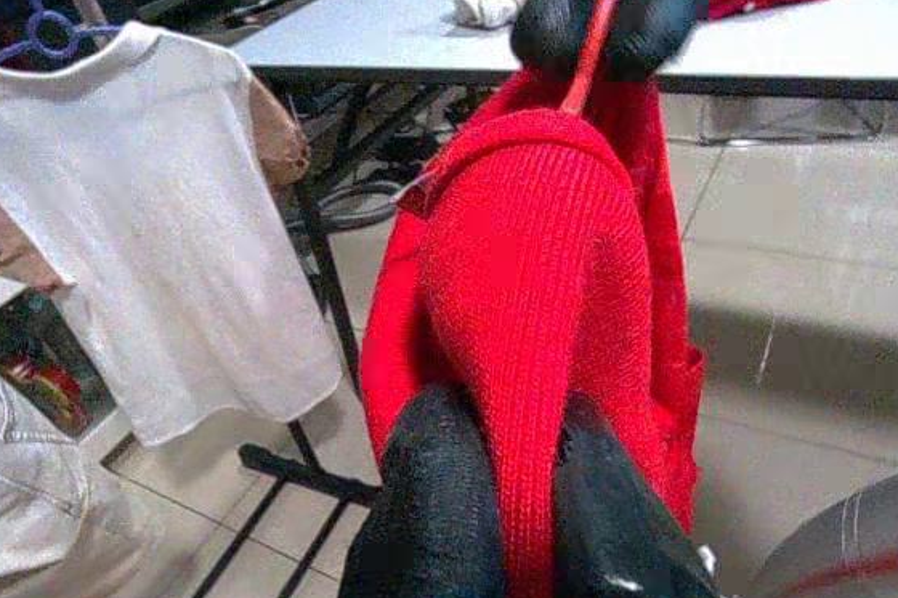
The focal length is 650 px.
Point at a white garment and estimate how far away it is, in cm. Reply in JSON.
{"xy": [121, 159], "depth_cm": 68.8}
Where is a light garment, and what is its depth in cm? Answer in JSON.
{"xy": [39, 533], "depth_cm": 57.7}
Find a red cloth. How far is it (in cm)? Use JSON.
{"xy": [529, 287], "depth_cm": 7.5}
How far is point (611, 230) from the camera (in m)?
0.08
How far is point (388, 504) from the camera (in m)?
0.07
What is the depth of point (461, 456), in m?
0.07
